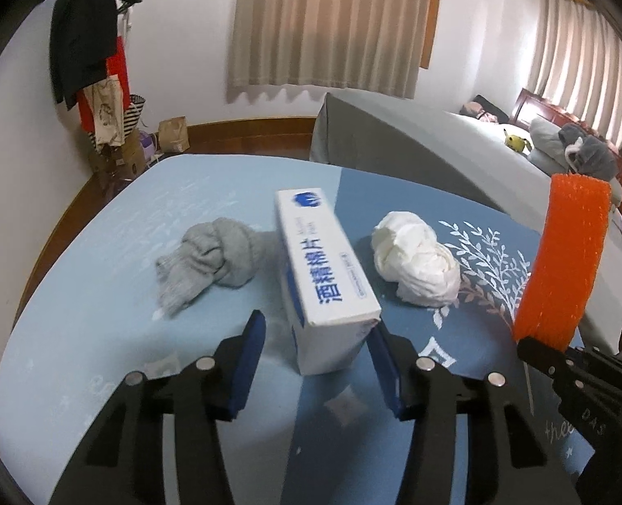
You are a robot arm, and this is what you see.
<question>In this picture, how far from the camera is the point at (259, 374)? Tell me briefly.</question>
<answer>126 mm from the camera.</answer>
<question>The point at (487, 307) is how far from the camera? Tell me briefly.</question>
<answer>The depth is 169 mm.</answer>
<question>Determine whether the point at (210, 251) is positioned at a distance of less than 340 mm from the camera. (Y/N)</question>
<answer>Y</answer>
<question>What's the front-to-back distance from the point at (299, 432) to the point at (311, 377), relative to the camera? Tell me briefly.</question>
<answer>The point at (311, 377) sits 23 mm further back.</answer>
